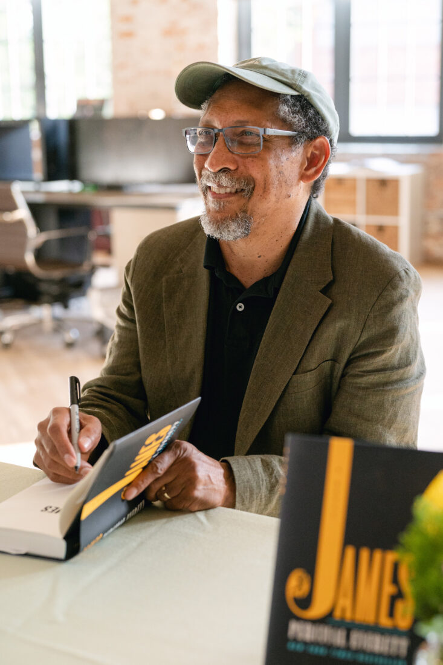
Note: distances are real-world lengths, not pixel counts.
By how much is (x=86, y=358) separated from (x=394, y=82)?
413cm

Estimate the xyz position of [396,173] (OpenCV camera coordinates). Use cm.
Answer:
(146, -132, 608)

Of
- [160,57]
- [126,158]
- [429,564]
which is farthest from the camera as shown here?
[160,57]

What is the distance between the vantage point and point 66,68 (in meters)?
7.97

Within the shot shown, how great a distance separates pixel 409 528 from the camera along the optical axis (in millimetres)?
463

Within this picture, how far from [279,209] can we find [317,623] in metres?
0.94

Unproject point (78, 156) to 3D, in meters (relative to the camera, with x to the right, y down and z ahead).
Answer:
(-1.13, -1.40, 5.80)

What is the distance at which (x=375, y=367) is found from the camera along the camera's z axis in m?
1.29

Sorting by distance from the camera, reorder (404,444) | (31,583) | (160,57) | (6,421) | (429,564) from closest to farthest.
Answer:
(429,564) → (31,583) → (404,444) → (6,421) → (160,57)

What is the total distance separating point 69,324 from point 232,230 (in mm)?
4107

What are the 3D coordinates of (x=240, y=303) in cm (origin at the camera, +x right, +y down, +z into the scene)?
(4, -6, 145)

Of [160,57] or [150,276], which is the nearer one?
[150,276]

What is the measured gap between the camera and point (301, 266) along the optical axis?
140 centimetres

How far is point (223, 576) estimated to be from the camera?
2.96 ft

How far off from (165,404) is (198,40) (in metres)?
5.84

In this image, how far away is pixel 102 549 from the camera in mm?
974

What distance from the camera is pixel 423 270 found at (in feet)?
21.5

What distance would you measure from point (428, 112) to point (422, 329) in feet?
9.25

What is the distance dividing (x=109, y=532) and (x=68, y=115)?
7730 mm

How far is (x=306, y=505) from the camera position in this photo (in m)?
0.62

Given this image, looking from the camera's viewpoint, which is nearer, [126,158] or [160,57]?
[126,158]

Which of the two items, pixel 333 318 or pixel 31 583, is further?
pixel 333 318

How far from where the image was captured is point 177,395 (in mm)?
1461
